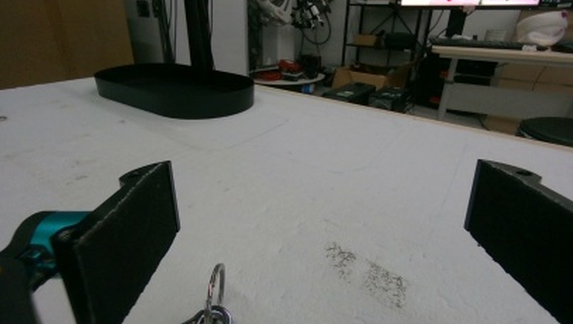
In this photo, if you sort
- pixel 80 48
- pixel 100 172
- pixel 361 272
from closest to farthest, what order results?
pixel 361 272 < pixel 100 172 < pixel 80 48

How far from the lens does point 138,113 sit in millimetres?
414

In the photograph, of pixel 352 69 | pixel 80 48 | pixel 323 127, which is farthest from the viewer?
pixel 352 69

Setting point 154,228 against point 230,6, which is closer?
point 154,228

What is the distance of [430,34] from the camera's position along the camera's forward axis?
2880 mm

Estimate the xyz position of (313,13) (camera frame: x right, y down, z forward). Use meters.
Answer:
(0.285, -1.577, 3.230)

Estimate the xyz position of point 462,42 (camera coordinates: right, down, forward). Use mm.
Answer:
(772, -522, 1325)

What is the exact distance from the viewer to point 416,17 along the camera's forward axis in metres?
2.97

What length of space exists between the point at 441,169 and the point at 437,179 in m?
0.02

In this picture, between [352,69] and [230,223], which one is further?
[352,69]

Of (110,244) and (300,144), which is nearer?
(110,244)

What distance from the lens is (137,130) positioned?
0.36 meters

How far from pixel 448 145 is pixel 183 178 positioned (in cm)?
27.5

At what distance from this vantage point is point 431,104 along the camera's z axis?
272.4cm

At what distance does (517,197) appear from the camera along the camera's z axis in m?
0.08

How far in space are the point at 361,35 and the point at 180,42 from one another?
2.15 meters

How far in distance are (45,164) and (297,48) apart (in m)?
3.65

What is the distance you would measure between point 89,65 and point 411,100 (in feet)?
8.16

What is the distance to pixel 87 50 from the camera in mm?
1740

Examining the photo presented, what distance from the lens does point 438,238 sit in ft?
0.64

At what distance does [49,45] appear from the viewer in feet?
5.21

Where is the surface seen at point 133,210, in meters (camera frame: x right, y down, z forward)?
(-0.035, 0.011, 0.070)

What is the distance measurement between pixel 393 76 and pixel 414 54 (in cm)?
54.2
